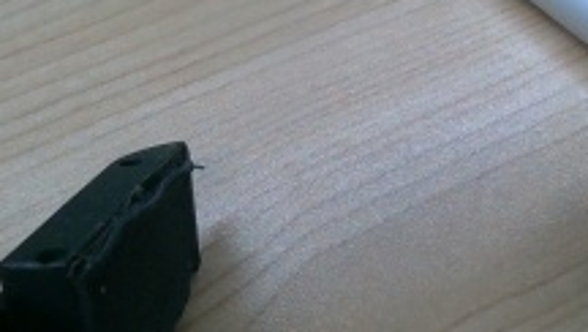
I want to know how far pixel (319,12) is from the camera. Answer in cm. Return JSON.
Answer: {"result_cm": 13.0}
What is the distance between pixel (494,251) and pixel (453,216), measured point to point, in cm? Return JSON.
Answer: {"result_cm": 1.0}
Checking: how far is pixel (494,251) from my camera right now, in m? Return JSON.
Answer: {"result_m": 0.102}
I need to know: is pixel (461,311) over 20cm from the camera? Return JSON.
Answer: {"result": false}
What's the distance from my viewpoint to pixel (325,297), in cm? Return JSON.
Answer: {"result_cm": 10.2}
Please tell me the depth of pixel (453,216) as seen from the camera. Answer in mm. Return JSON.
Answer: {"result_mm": 106}
